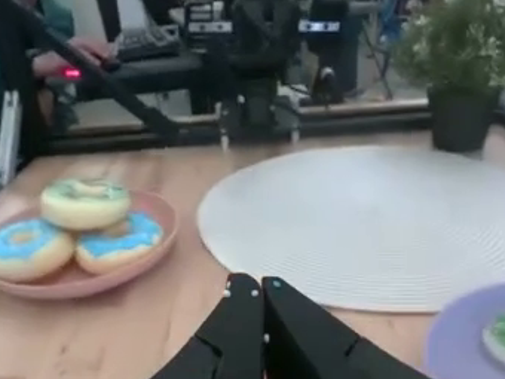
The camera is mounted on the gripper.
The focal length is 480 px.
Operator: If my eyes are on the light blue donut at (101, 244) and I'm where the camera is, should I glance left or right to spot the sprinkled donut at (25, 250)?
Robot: Left
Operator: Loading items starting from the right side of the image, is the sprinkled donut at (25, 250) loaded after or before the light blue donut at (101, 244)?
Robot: After
